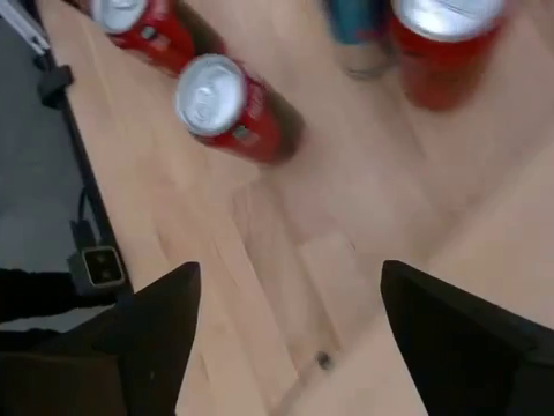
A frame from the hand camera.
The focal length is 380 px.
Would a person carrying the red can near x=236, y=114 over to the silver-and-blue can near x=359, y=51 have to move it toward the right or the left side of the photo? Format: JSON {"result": "right"}
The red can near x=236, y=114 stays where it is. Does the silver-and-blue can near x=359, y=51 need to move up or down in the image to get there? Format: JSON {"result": "down"}
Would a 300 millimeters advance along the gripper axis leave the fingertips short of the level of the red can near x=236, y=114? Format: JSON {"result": false}
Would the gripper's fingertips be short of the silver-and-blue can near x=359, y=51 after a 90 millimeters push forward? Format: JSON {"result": true}
